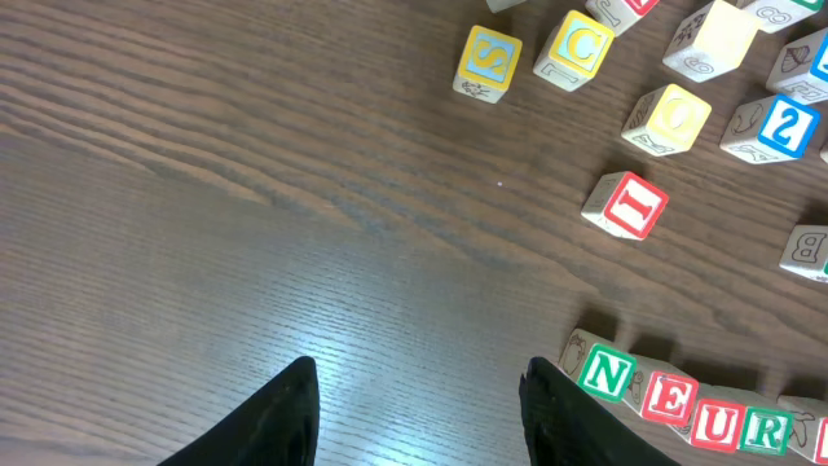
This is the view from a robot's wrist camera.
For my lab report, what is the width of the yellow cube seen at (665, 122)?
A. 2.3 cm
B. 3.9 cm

B.

